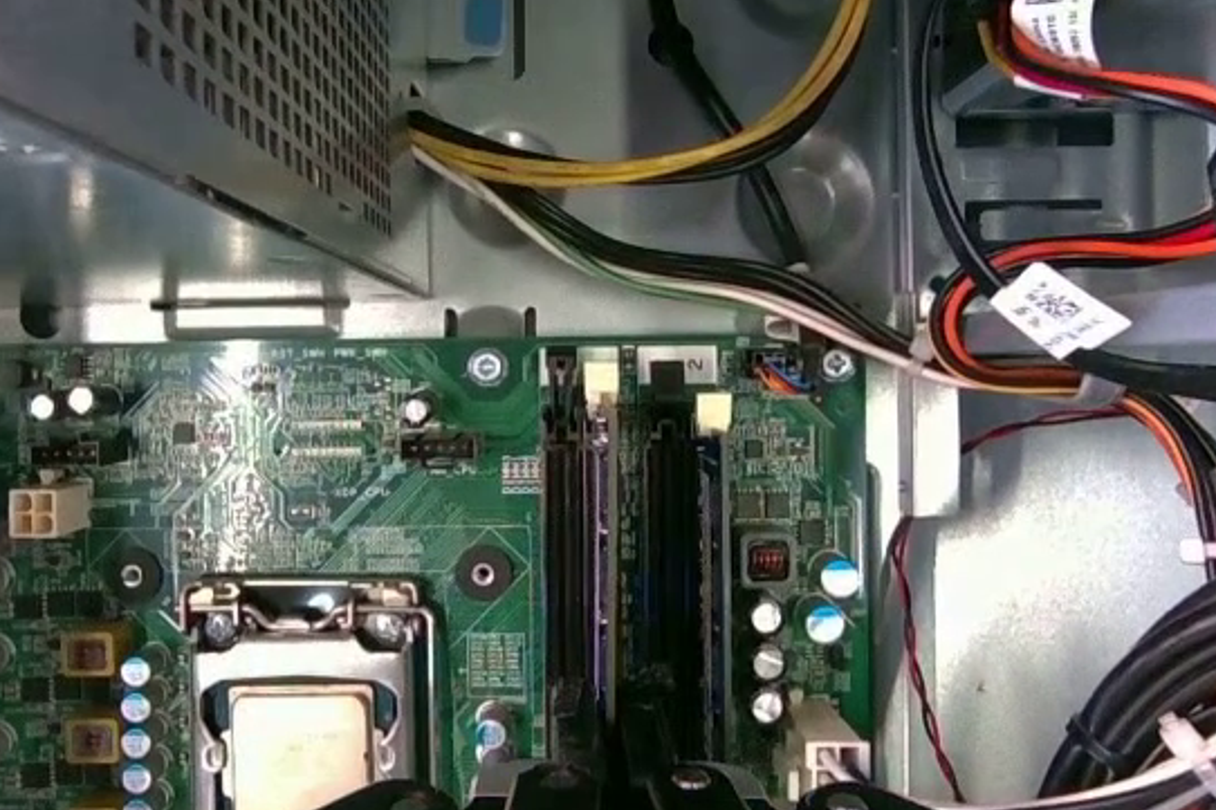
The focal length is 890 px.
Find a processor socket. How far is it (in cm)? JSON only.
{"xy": [297, 741], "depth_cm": 18.1}
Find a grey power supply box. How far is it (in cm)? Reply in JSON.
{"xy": [176, 23], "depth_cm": 7.2}
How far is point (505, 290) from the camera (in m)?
0.196
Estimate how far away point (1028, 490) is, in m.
0.197
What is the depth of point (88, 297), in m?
0.181
